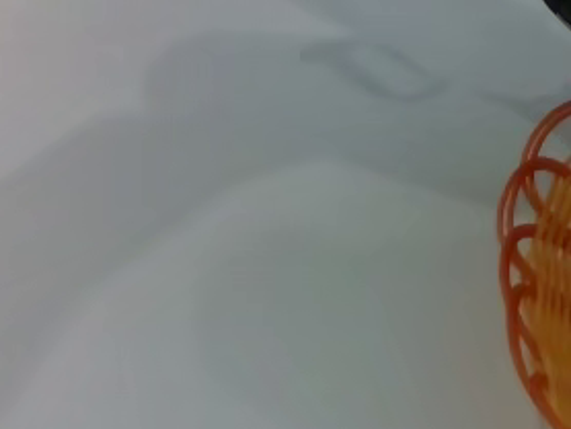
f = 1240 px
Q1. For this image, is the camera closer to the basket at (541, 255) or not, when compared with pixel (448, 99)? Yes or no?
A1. yes

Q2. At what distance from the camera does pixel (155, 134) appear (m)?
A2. 0.453 metres or so.

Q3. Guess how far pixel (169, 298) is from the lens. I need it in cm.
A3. Looks like 38.4 centimetres.

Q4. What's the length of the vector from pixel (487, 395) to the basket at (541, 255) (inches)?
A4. Around 1.9 inches.

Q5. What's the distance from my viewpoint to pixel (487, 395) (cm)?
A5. The depth is 33.9 centimetres.

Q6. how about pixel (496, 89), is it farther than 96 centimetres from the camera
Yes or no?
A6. no

